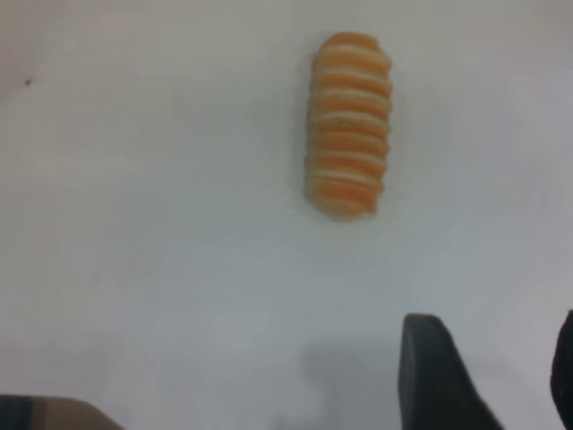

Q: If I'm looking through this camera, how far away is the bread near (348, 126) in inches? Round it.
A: The estimated depth of the bread near (348, 126) from the camera is 15 in.
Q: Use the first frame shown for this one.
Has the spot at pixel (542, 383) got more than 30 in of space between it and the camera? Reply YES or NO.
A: NO
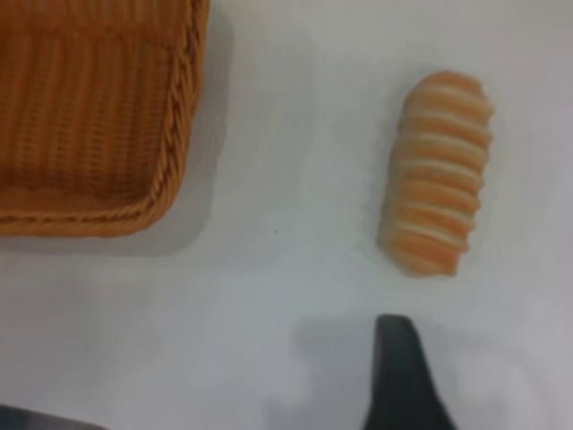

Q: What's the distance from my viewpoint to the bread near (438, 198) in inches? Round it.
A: The camera is separated from the bread near (438, 198) by 14 in.
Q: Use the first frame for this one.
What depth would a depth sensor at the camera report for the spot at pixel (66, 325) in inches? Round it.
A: The camera's distance to the spot at pixel (66, 325) comes out to 16 in.
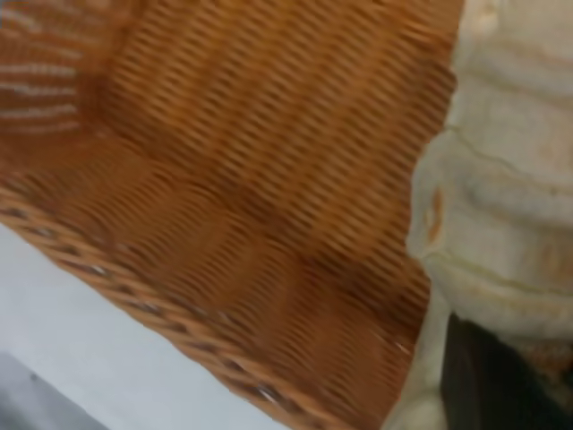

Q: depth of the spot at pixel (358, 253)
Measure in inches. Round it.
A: The range from the camera to the spot at pixel (358, 253) is 11 in.
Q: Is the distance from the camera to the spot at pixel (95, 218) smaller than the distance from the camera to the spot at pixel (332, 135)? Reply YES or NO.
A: YES
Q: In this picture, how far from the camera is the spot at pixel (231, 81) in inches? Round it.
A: Looking through the camera, the spot at pixel (231, 81) is about 11 in away.
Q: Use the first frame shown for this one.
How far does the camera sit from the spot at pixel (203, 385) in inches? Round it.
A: The spot at pixel (203, 385) has a depth from the camera of 15 in.
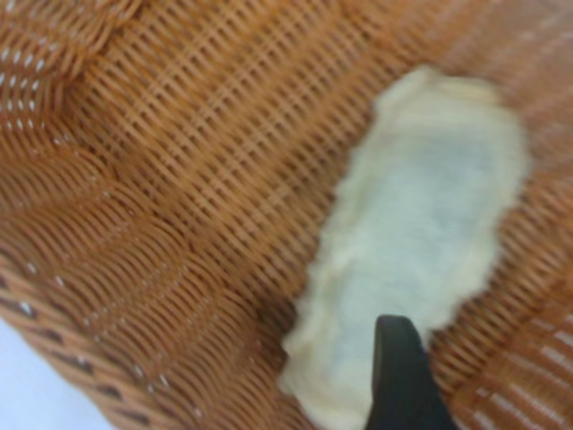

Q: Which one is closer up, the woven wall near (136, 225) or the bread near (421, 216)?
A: The woven wall near (136, 225) and the bread near (421, 216) differ in depth, and the closer of them is the bread.
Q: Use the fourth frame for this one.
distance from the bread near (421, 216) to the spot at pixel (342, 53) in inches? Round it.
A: The 3D distance between the bread near (421, 216) and the spot at pixel (342, 53) comes to 3 in.
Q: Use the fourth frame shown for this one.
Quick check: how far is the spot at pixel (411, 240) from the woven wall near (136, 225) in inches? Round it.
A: Between the spot at pixel (411, 240) and the woven wall near (136, 225), the distance is 5 in.
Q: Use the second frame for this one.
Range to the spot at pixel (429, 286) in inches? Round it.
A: From the lens, the spot at pixel (429, 286) is about 15 in away.
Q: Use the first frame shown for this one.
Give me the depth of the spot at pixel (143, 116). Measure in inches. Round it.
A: The distance between the lens and the spot at pixel (143, 116) is 17 in.
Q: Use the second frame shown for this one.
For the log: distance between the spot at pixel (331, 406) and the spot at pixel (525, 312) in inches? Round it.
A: distance from the spot at pixel (331, 406) to the spot at pixel (525, 312) is roughly 6 in
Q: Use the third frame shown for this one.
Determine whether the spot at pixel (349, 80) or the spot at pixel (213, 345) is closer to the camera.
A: Looking at the spot at pixel (349, 80) and the spot at pixel (213, 345), the camera sits closer to the spot at pixel (213, 345).
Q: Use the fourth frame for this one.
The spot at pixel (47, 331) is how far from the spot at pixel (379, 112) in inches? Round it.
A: The vector from the spot at pixel (379, 112) to the spot at pixel (47, 331) has a length of 5 in.
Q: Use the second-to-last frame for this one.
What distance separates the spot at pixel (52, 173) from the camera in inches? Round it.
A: The camera's distance to the spot at pixel (52, 173) comes out to 9 in.
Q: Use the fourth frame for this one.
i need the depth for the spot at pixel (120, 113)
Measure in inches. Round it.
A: Along the camera's viewing axis, the spot at pixel (120, 113) is 10 in out.
